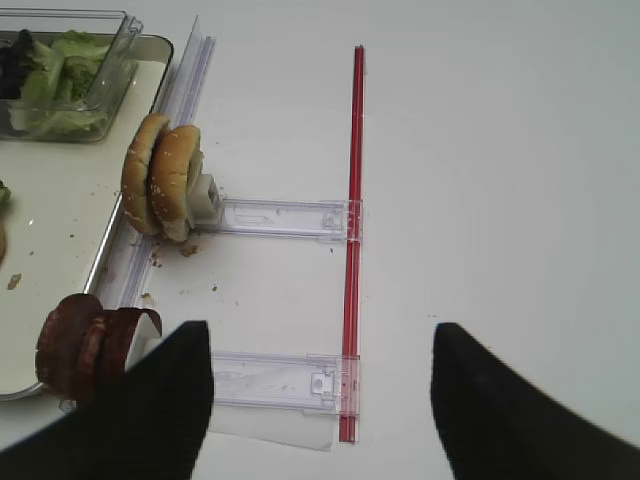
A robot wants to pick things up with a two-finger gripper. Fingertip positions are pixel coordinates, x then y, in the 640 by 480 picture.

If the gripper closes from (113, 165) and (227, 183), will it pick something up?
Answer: Yes

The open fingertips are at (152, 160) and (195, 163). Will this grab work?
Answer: No

